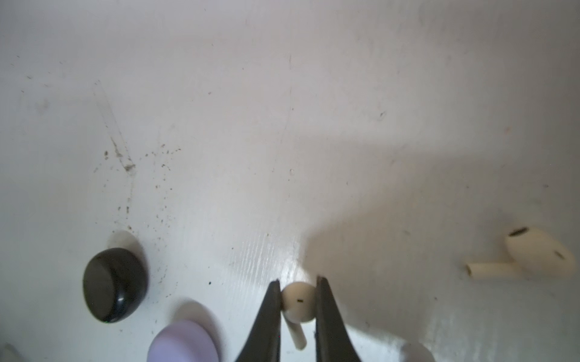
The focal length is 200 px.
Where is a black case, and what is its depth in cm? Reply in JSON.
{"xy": [114, 285], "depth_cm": 13.7}
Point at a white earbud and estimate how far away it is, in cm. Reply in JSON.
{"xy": [297, 302], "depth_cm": 9.5}
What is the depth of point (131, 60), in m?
0.158
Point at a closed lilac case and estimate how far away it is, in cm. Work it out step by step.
Pixel: (183, 343)
Opposite edges: (153, 340), (213, 340)
Span in pixels = 213 - 153 = 60 px
Actual span ≈ 3.6 cm
Distance = focal length × actual span / span in pixels = 200 × 3.6 / 60 = 12.0 cm
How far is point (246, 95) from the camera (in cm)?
12.2
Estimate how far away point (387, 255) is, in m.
0.098
